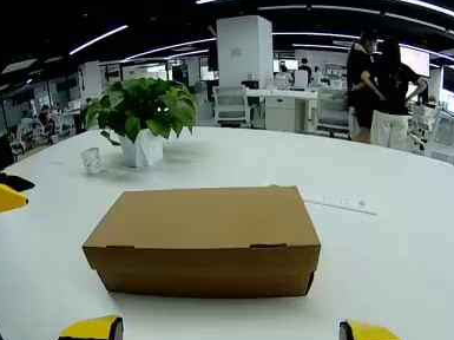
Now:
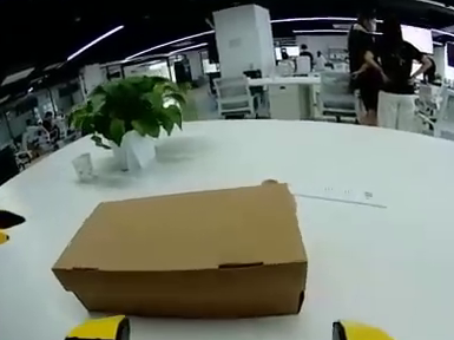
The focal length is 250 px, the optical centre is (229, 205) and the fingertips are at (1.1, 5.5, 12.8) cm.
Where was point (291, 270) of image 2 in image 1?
[306, 253]
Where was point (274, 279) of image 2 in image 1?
[291, 259]
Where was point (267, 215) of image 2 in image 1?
[282, 208]
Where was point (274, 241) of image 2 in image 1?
[290, 229]
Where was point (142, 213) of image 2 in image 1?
[167, 201]
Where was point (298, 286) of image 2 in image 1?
[310, 267]
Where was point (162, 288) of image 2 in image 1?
[190, 266]
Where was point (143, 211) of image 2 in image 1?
[168, 200]
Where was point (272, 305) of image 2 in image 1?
[286, 284]
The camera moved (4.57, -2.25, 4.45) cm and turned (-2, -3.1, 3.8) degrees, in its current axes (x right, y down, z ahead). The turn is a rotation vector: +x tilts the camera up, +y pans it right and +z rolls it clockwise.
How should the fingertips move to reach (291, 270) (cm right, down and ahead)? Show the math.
In image 1: (306, 253)
Lens distortion: small
Corrected for the turn = (306, 253) rotated by (2, 3.1, -3.8) degrees = (323, 239)
Parallax in x = 323 - 291 = 32 px
Pixels from centre = 323 - 229 = 94 px
Depth = (focal length * move right - pixels from centre * move ahead) / parallax = (250 * 4.57 - 94 * 4.45) / 32 = (1142.5 - 418.3) / 32 = 724.2 / 32 = 22.6 cm
Right of the camera: about 5.9 cm
Down from the camera: about 6.2 cm
From the fingertips = (right, down, depth) - fingertips = (5.9, 6.2, 22.6) - (1.1, 5.5, 12.8) = (4.8, 0.7, 9.8) cm
If I closed now, would that point be between the fingertips? no
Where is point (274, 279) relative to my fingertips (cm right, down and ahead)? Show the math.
In image 1: (291, 259)
Lens distortion: small
Corrected for the turn = (291, 259) rotated by (2, 3.1, -3.8) degrees = (308, 246)
Parallax in x = 308 - 274 = 34 px
Pixels from centre = 308 - 229 = 79 px
Depth = (focal length * move right - pixels from centre * move ahead) / parallax = (250 * 4.57 - 79 * 4.45) / 34 = (1142.5 - 351.55) / 34 = 790.95 / 34 = 23.3 cm
Right of the camera: about 4.3 cm
Down from the camera: about 7.2 cm
From the fingertips = (right, down, depth) - fingertips = (4.3, 7.2, 23.3) - (1.1, 5.5, 12.8) = (3.2, 1.7, 10.5) cm
If I closed now, would that point be between the fingertips? no
